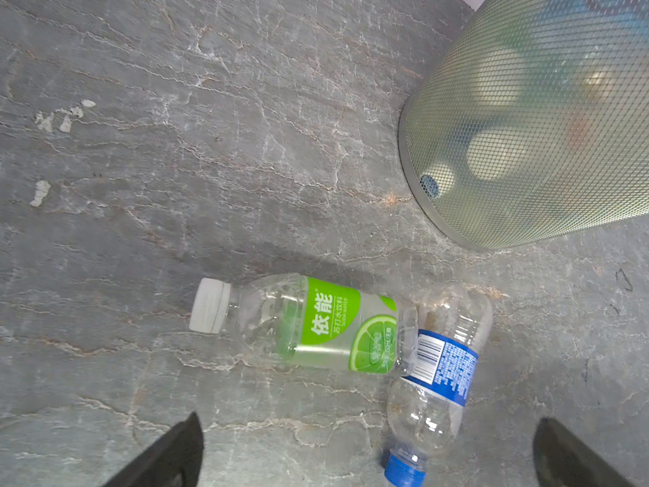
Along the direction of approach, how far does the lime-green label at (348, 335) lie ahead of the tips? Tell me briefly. About 12.1 centimetres, forward only.
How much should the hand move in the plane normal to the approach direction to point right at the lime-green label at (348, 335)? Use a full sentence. The gripper should go 0.5 centimetres to the left and 6.5 centimetres down.
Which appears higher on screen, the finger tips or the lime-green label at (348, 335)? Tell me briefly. The lime-green label at (348, 335) is higher in the photo.
